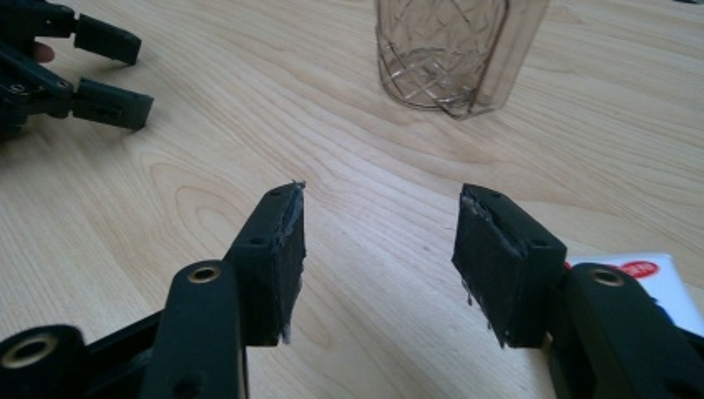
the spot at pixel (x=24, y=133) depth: 25 centimeters
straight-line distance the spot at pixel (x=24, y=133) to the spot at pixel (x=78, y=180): 8 centimeters
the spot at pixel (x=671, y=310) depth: 13 centimeters
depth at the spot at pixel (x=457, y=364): 14 centimeters
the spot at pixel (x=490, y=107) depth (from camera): 22 centimeters
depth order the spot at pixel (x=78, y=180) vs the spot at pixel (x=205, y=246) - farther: the spot at pixel (x=78, y=180)
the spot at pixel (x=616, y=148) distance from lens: 19 centimeters
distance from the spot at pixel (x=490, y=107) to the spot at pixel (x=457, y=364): 15 centimeters
